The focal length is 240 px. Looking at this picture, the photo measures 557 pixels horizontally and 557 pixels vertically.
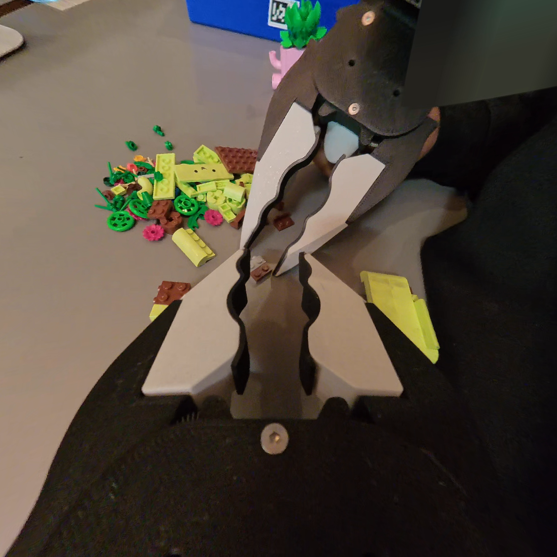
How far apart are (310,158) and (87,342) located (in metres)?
0.184

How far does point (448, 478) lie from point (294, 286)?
0.479 feet

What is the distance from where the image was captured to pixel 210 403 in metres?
0.060

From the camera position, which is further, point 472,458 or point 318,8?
point 318,8

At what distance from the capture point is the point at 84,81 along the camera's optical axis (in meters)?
0.252

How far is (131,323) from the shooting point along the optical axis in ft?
0.511

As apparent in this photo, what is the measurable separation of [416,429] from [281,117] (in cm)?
16.8

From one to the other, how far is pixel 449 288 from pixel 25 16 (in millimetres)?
559

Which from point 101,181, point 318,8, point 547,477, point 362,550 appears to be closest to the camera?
point 362,550

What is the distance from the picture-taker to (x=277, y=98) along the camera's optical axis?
146mm

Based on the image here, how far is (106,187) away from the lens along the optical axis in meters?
0.199

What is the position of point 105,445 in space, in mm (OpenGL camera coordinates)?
(-38, -37, -52)

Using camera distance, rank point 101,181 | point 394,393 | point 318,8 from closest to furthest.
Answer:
point 394,393
point 101,181
point 318,8

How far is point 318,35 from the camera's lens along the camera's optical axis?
9.63 inches

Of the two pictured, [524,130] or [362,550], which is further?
[524,130]

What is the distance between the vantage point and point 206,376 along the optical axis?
2.61 inches

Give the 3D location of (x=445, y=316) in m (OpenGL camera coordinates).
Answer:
(0.125, -0.028, -0.177)

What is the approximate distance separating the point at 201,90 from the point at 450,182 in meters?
0.307

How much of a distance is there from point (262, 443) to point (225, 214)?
0.175 m

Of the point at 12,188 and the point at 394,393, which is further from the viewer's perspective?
the point at 12,188

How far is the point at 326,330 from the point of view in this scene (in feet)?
0.268

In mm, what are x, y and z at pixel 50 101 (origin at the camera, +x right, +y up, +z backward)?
(-224, 174, -231)

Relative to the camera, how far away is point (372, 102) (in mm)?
134
